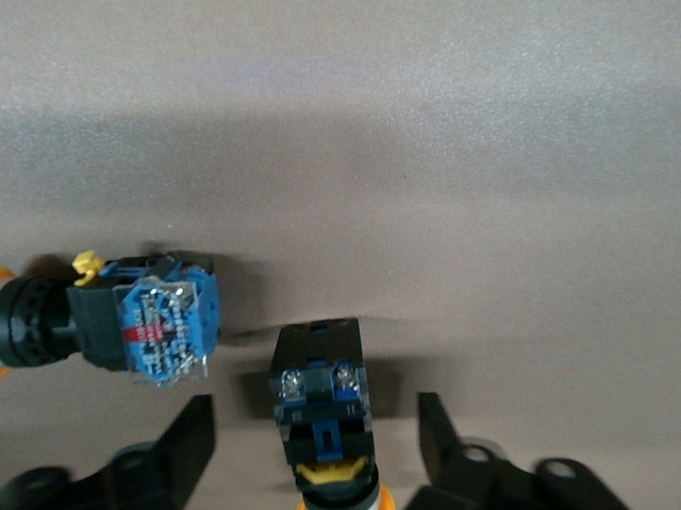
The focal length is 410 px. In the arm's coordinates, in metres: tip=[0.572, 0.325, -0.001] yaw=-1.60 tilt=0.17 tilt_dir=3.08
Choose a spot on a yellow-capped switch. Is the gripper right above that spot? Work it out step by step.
Yellow-capped switch: at (325, 410)
Going straight down, the gripper lands at: (315, 406)
Gap right in the picture ≈ 0.005 m
Gap up in the picture ≈ 0.022 m
Picture right, in the arm's axes = (cos(yaw), sin(yaw)) = (cos(-1.60), sin(-1.60)) = (-0.029, -1.000)
Picture up, in the arm's axes = (-sin(yaw), cos(yaw)) = (1.000, -0.029)
Move = gap right × picture right + gap up × picture up = 0.005 × (-0.029, -1.000) + 0.022 × (1.000, -0.029) = (0.022, -0.006) m
Goal = tip + move = (0.572, 0.325) + (0.022, -0.006) = (0.594, 0.319) m
Length of the move = √(0.022² + (-0.006)²) = 0.023 m
Lined up (within 0.02 m)? 0.023 ≥ 0.02, so no
